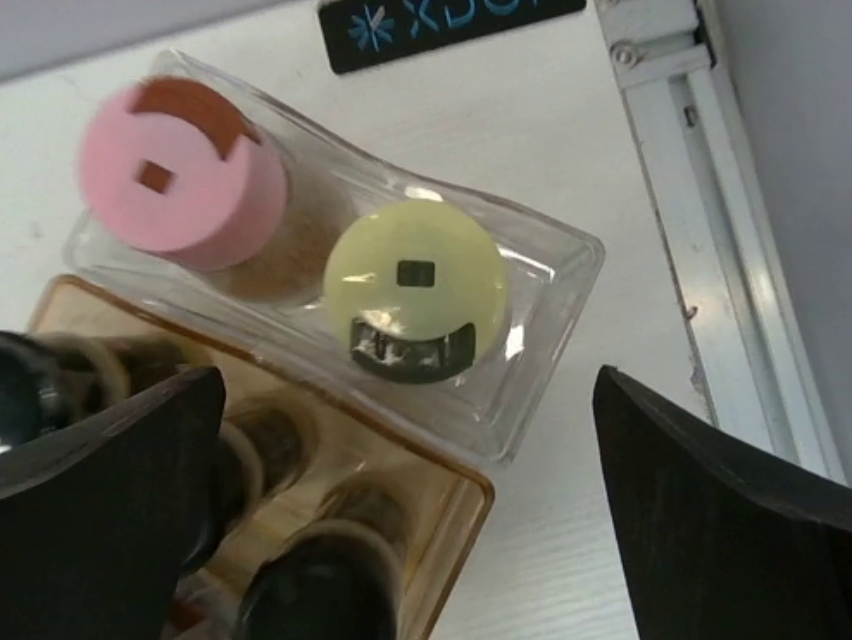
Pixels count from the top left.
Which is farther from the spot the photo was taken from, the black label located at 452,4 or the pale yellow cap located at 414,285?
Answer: the black label
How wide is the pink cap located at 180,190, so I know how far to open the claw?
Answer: 0.058 m
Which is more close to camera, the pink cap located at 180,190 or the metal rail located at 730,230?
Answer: the pink cap
